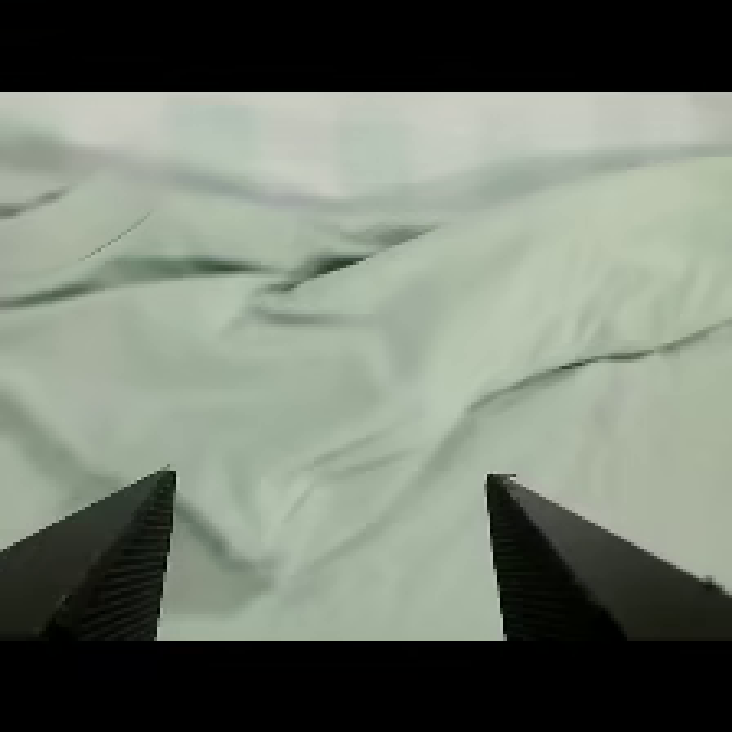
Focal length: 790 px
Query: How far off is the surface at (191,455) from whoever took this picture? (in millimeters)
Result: 318 mm
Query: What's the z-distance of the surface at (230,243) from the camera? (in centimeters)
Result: 31.9 cm
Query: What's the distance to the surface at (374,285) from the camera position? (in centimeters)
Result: 34.6 cm
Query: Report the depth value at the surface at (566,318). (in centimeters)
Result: 39.9 cm
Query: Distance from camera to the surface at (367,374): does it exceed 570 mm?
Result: Nope
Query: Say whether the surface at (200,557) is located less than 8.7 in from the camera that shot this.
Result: Nope
